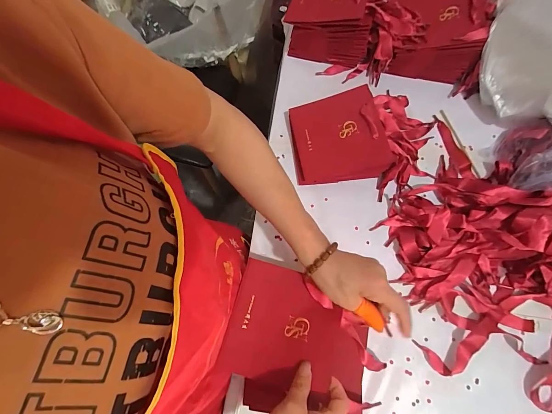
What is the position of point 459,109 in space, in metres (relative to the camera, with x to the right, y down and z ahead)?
(0.348, -0.187, 0.550)

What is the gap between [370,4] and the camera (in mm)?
484

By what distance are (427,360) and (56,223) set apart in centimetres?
46.7

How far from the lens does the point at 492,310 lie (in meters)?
0.420

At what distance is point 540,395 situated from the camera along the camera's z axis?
39.4 centimetres

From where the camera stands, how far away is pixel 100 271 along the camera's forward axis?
15.2 cm

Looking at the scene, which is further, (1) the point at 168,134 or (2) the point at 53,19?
(1) the point at 168,134

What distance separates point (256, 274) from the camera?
1.302ft

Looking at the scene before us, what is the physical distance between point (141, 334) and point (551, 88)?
61.6 centimetres

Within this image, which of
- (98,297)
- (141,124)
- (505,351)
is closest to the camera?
(98,297)

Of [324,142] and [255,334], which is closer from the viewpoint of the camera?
[255,334]

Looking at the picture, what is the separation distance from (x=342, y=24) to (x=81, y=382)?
0.574 m

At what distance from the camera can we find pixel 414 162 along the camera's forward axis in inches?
19.48

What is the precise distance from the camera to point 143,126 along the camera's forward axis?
0.233m

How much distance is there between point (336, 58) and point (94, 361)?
596 millimetres

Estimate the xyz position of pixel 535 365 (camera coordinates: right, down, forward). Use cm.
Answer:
(36.4, 22.2, 40.5)

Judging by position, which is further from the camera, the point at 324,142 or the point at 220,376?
the point at 324,142

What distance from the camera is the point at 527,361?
16.07 inches

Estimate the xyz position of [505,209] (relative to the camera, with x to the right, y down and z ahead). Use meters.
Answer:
(0.333, 0.004, 0.419)

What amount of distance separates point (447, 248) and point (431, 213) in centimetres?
5.9

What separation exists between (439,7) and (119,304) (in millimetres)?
664

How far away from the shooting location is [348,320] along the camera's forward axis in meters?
0.377

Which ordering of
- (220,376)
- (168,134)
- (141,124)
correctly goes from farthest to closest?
1. (220,376)
2. (168,134)
3. (141,124)
